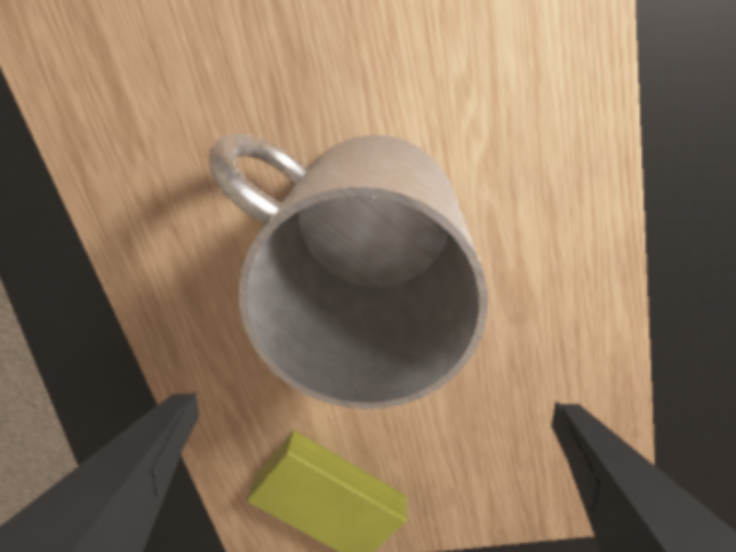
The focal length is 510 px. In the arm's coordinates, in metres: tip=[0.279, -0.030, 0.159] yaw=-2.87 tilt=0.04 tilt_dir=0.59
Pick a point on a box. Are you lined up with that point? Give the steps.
Box: at (329, 497)
Where the gripper would land: (387, 216)
Gap right in the picture: about -0.034 m
Gap up in the picture: about -0.189 m
Picture right, in the arm's axes = (cos(yaw), sin(yaw)) = (cos(-2.87), sin(-2.87)) = (-0.963, -0.268)
Picture up, in the arm's axes = (-sin(yaw), cos(yaw)) = (0.268, -0.963)
Move = gap right * picture right + gap up * picture up = -0.034 * (-0.963, -0.268) + (-0.189) * (0.268, -0.963) = (-0.018, 0.191) m
Goal = tip + move = (0.279, -0.030) + (-0.018, 0.191) = (0.261, 0.161) m
Distance to move = sqrt((-0.018)^2 + 0.191^2) = 0.192 m
Lined up (within 0.02 m)? 0.192 >= 0.02, so no
